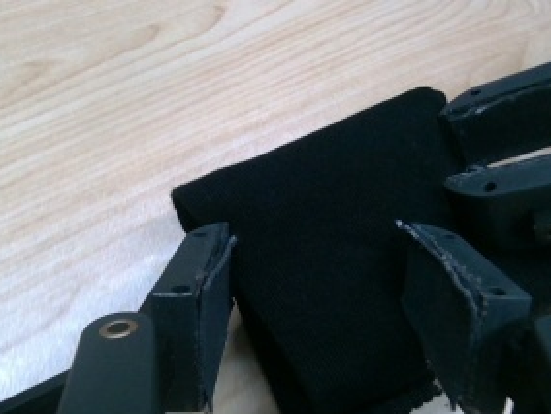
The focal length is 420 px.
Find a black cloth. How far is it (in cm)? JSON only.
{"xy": [309, 201], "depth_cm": 10.1}
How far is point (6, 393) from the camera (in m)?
0.099
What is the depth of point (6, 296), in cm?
11.1
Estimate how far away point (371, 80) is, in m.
0.181
